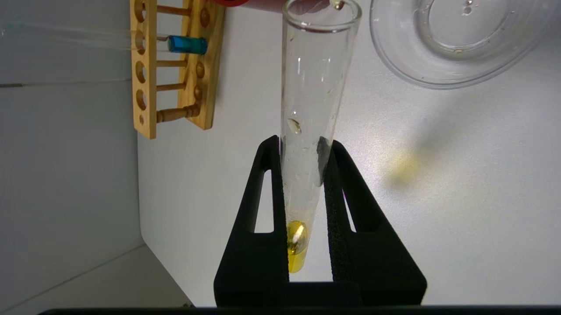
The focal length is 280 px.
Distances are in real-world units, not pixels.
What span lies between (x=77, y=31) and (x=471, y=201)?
527mm

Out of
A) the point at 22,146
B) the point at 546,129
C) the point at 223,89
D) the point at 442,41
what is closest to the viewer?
the point at 546,129

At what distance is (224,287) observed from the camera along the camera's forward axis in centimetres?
6.7

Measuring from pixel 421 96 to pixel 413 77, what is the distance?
0.59 inches

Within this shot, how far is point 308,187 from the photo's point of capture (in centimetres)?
12.6

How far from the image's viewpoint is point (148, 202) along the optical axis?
1.961ft

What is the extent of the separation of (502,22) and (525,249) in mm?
144

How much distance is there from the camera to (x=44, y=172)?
0.469 metres

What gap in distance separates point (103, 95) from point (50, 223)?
0.257m

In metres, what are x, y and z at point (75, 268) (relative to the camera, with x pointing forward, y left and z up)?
(0.587, 0.424, -0.238)

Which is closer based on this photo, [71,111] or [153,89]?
[153,89]

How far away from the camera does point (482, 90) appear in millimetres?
178

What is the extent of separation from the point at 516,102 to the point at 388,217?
12.2 cm

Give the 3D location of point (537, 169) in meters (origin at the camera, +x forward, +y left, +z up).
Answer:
(0.170, -0.158, -0.008)

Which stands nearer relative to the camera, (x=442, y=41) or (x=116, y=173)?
(x=442, y=41)

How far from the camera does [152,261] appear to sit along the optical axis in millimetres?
759

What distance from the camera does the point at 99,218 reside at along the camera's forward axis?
58.1 centimetres

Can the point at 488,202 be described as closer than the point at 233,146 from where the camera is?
Yes

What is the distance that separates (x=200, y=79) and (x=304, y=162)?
0.275 m

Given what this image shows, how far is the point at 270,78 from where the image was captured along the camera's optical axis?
29.3 centimetres

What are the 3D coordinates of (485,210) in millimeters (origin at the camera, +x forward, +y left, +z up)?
(193, -143, -38)

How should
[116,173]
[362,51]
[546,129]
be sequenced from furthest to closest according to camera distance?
1. [116,173]
2. [362,51]
3. [546,129]

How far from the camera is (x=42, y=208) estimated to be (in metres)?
0.490
